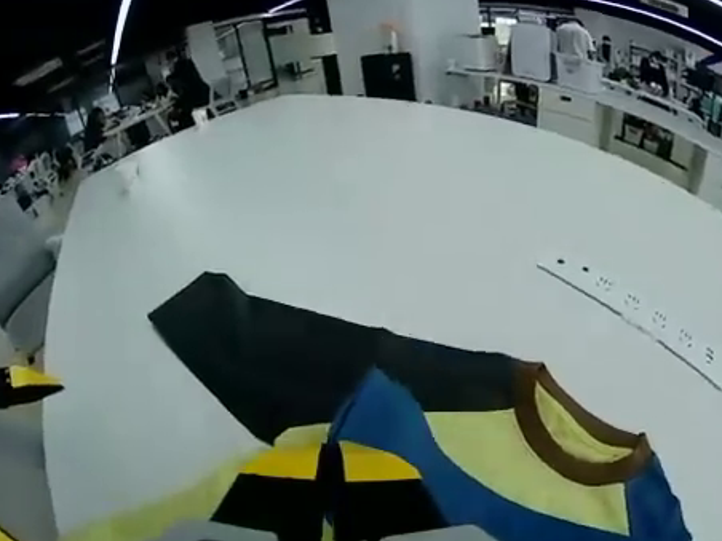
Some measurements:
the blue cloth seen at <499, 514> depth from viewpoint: 161 millimetres
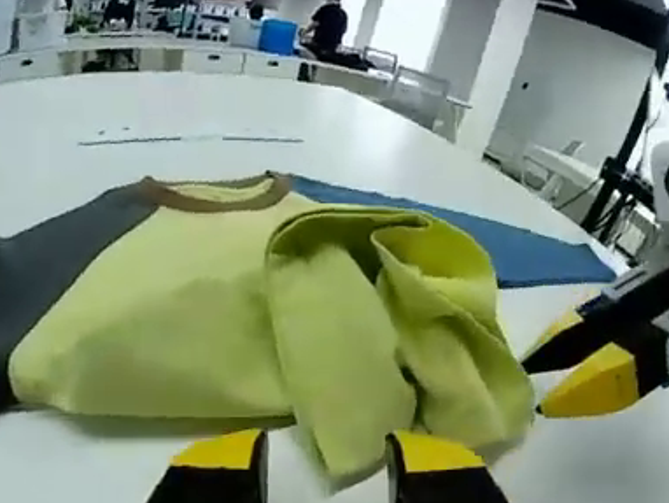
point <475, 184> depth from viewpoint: 542 millimetres
